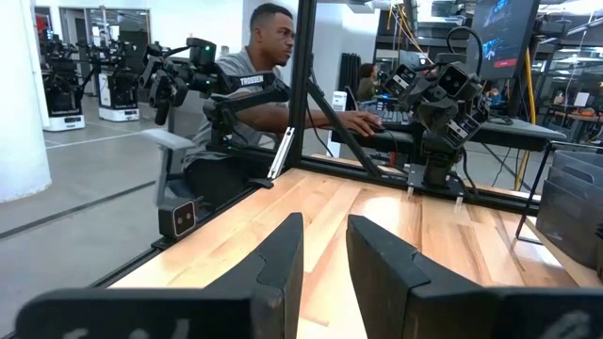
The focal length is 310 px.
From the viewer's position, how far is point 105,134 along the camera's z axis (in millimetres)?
4195

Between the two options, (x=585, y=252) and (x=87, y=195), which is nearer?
(x=585, y=252)

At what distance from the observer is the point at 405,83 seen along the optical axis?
581mm

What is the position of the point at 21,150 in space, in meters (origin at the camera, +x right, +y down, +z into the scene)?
(-2.215, -0.166, 2.393)

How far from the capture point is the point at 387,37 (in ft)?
14.038

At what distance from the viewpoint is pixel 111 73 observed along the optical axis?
4.678 metres

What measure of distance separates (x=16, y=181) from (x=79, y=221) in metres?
0.811

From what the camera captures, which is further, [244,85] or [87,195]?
[87,195]

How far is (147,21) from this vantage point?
4651mm

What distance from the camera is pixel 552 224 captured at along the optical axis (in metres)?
0.479

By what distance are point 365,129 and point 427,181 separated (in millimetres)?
405

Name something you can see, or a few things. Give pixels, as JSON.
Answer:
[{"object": "person", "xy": [254, 56]}]

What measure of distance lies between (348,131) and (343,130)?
0.013m

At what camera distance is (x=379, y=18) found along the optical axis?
424.5 centimetres

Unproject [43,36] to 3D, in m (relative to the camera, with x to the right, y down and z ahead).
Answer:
(-3.172, -1.667, 3.731)

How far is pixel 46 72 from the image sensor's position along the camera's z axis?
3692 millimetres

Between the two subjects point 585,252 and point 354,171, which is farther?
point 354,171

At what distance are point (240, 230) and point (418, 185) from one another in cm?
45.5
